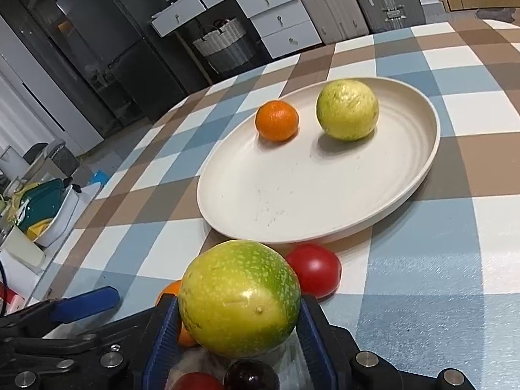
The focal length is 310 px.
The real width of the large green-yellow fruit located at x=238, y=296 is roughly 4.7 cm.
The segment joining the green fruit located at x=348, y=109 and the cream plate located at x=307, y=187 has a length of 6.8 cm.
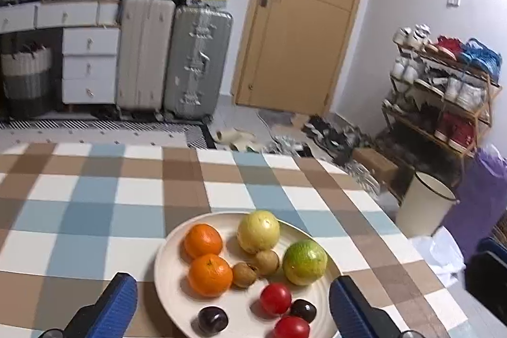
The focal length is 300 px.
The segment joining the large green-yellow fruit located at x=258, y=233 and the round brown fruit located at x=245, y=275 has a length of 5.7 cm.
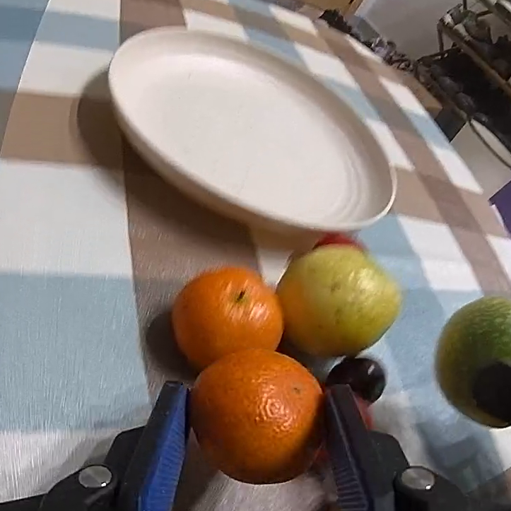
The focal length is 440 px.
The segment joining the large green-yellow fruit located at x=337, y=297 and the cream plate located at x=239, y=128 has a length of 17.5 cm.
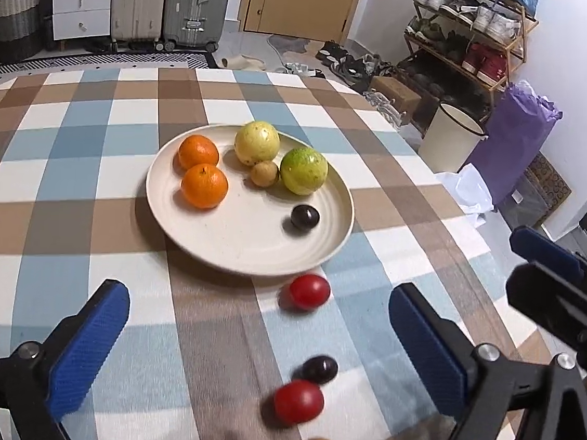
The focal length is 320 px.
The segment joining the large green-yellow fruit located at x=257, y=138 and the purple bag located at x=523, y=118 has a length of 142.4 cm.
